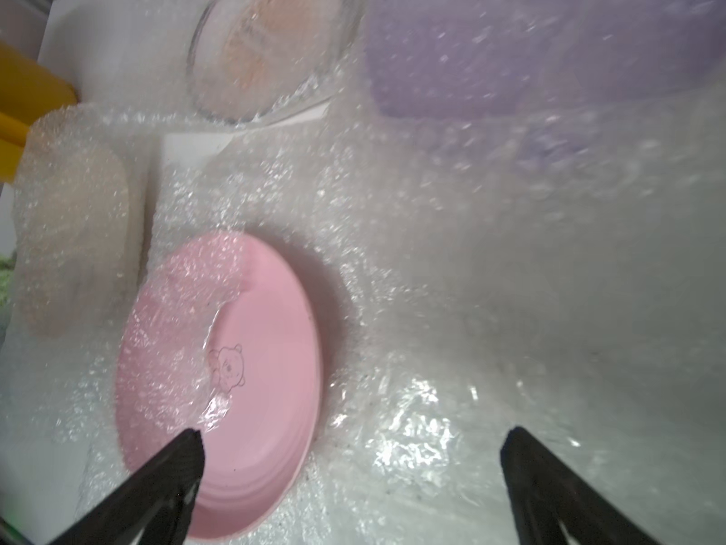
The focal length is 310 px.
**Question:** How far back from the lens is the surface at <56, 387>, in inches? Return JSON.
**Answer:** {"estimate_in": 11.2}

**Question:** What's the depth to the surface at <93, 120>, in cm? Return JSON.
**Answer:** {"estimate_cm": 29.6}

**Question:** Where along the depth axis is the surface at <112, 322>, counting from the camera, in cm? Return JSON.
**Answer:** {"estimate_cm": 28.4}

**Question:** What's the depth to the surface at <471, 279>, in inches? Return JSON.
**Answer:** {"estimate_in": 7.4}

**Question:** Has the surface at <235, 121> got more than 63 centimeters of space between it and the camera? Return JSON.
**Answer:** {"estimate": false}

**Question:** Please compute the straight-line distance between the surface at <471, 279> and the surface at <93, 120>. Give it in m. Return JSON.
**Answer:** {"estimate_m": 0.383}

